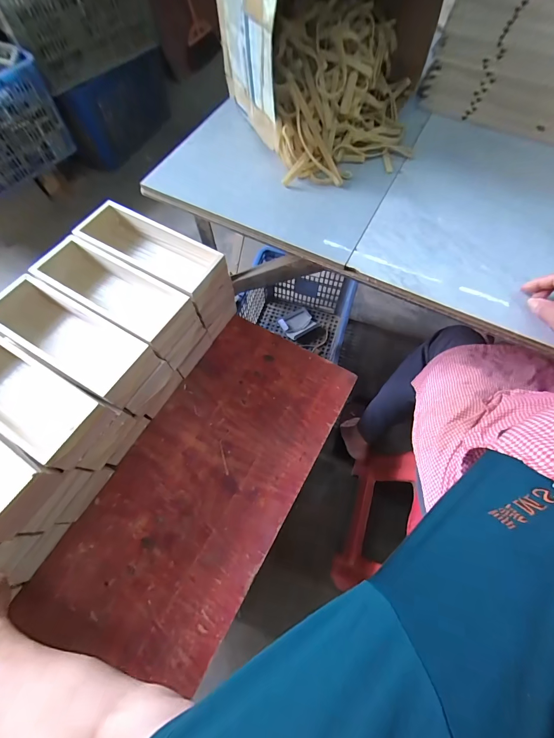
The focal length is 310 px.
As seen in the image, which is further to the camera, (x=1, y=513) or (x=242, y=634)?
(x=242, y=634)

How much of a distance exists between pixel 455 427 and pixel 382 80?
692 mm

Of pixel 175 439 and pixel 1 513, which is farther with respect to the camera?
pixel 175 439

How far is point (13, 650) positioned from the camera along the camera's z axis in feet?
0.84

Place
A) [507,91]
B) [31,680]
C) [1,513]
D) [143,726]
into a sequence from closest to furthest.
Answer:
[143,726] < [31,680] < [1,513] < [507,91]

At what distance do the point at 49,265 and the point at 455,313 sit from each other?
691 mm

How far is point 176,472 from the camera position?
1.907 ft

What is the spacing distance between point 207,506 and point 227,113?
0.78 m

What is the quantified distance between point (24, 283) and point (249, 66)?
0.54 m

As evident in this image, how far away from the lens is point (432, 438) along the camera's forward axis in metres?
0.46

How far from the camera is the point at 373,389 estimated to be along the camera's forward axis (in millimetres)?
1078

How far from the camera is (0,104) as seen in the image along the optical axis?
3.556 ft

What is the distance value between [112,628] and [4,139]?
1606 mm

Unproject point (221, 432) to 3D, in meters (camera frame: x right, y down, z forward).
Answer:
(-0.110, 0.127, 0.613)

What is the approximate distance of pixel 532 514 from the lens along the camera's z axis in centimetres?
17.2

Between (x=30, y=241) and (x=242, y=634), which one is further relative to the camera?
(x=30, y=241)

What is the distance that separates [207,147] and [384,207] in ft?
1.11

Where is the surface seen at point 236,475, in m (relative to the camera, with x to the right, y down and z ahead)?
(-0.076, 0.200, 0.581)

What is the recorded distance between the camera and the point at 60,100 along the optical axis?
1.26 meters

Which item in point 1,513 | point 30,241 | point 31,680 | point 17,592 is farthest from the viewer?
point 30,241

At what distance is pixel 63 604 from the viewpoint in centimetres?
49.9

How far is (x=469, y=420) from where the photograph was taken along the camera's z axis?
43.5cm

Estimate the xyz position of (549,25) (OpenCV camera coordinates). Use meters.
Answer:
(0.437, -0.551, 0.494)
